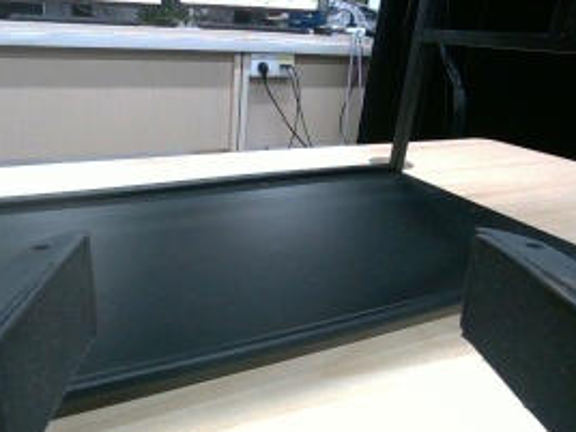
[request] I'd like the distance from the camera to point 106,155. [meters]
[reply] 1.44 m
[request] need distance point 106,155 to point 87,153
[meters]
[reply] 0.06 m
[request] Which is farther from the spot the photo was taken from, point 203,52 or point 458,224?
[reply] point 203,52
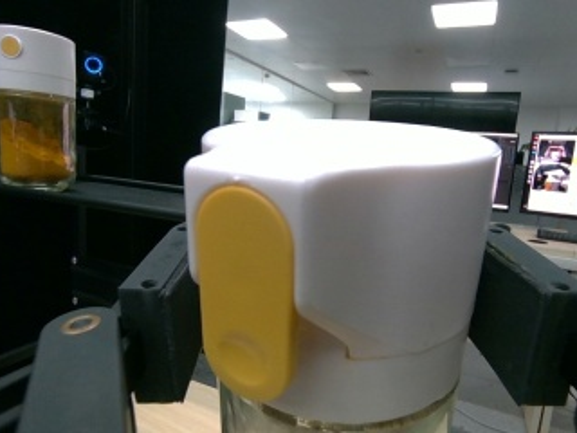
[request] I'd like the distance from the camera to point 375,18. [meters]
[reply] 3.12 m
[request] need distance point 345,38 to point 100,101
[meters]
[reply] 2.64 m
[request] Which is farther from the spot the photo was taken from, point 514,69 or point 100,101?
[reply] point 514,69
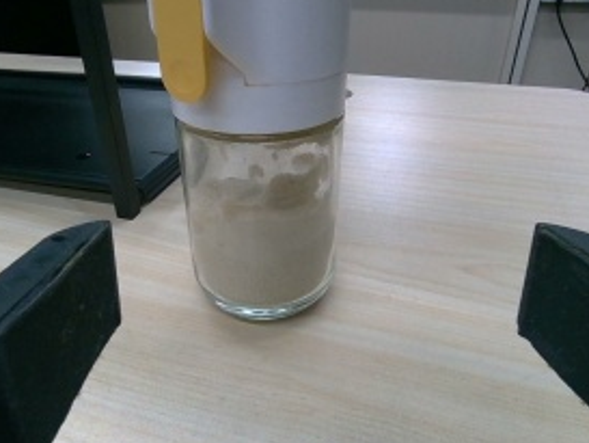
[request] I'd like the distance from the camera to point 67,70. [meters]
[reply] 0.52 m
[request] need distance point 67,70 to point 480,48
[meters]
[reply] 1.24 m
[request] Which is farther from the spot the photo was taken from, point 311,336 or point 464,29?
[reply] point 464,29
